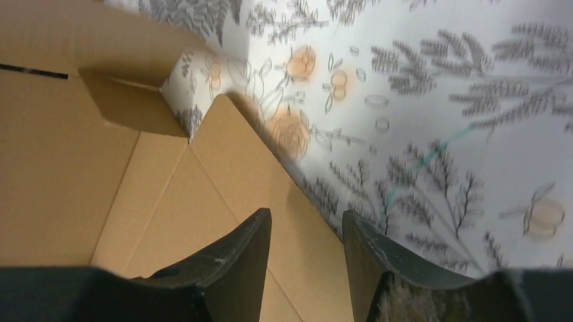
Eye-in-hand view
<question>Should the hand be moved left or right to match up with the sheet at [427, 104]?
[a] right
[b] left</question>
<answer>a</answer>
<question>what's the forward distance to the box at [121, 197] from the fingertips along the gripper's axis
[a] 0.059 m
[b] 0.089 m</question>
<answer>b</answer>
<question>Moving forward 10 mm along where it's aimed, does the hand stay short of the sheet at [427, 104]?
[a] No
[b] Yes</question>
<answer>b</answer>
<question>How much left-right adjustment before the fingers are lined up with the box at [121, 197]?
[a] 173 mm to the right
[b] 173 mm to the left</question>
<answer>b</answer>
